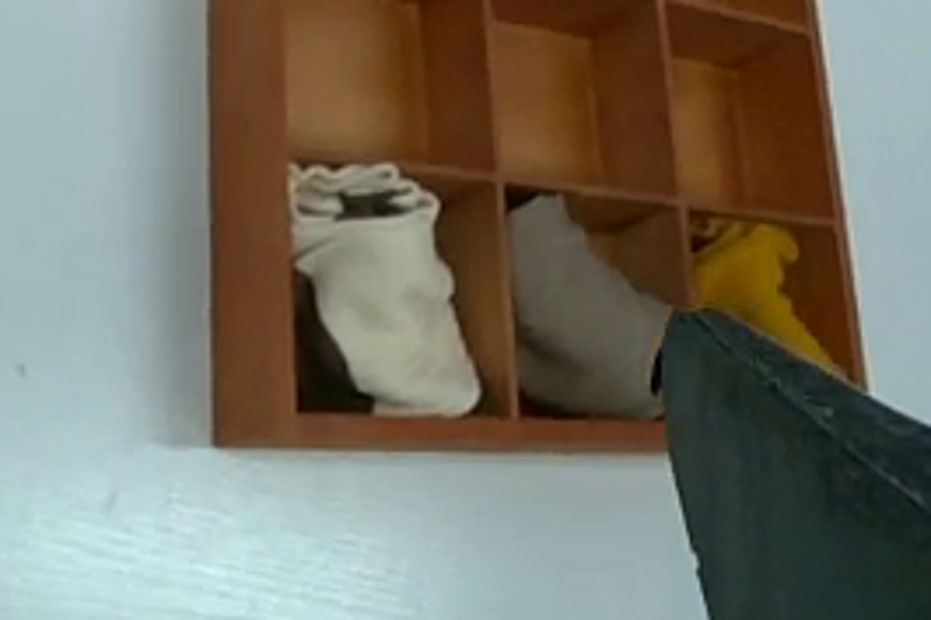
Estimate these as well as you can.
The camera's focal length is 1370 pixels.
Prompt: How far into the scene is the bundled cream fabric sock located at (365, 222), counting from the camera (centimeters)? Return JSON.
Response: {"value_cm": 42.1}

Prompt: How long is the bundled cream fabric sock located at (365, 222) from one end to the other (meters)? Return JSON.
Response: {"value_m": 0.080}

